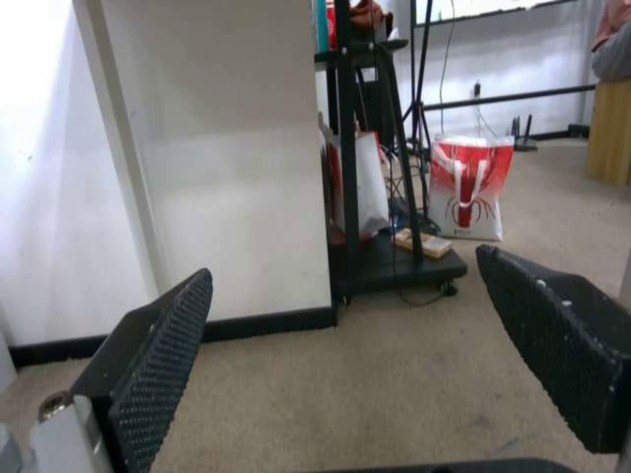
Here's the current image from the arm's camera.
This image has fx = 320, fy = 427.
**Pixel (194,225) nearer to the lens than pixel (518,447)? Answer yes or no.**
no

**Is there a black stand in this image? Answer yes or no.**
yes

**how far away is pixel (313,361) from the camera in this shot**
~81.7 centimeters

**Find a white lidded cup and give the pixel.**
white lidded cup not visible

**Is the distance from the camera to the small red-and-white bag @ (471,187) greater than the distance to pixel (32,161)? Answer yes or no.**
yes

